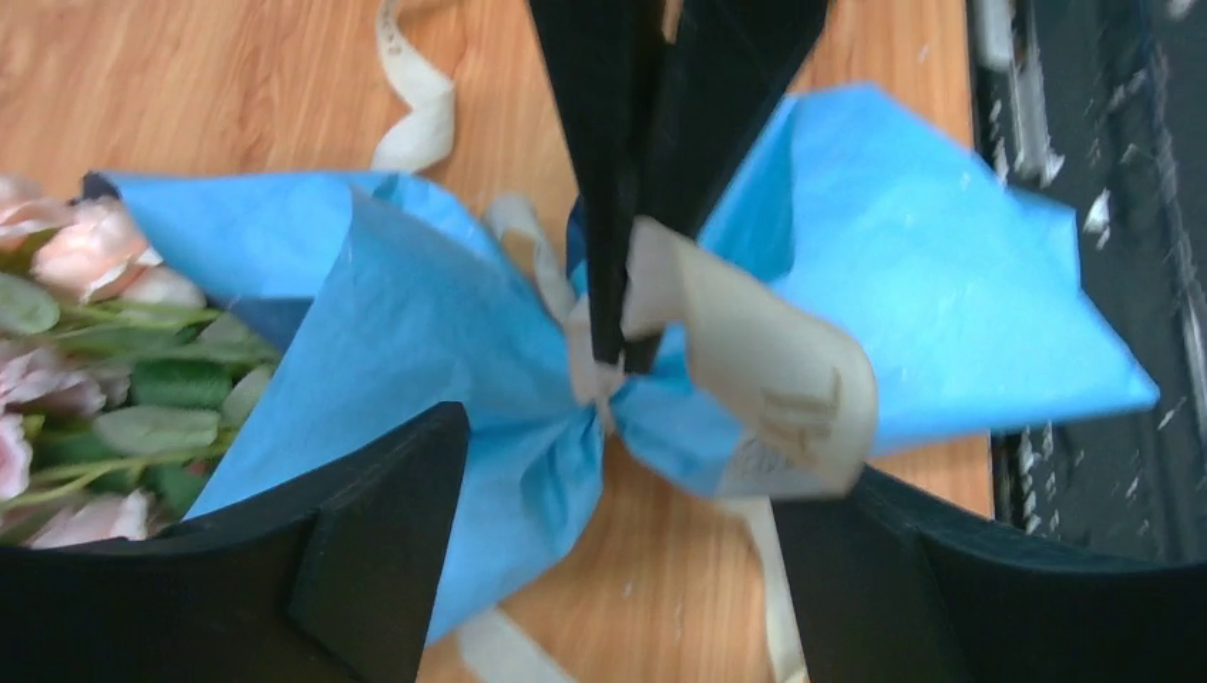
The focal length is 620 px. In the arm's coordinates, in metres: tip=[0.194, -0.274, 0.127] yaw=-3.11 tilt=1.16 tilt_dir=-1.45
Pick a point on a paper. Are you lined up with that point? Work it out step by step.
Paper: at (426, 327)
Going straight down, the gripper lands at: (651, 455)
Offset right in the image ~ -0.051 m
Offset up in the image ~ 0.027 m
Image right, in the arm's axes = (cos(yaw), sin(yaw)) = (cos(-3.11), sin(-3.11)) = (-1.000, -0.032)
Image up, in the arm's axes = (-sin(yaw), cos(yaw)) = (0.032, -1.000)
Move = offset right * image right + offset up * image up = -0.051 * (-1.000, -0.032) + 0.027 * (0.032, -1.000) = (0.052, -0.025) m
Target = tip + move = (0.194, -0.274) + (0.052, -0.025) = (0.246, -0.299) m
Distance to move = sqrt(0.052**2 + (-0.025)**2) = 0.058 m
Lined up (within 0.02 m)? 0.058 >= 0.02, so no
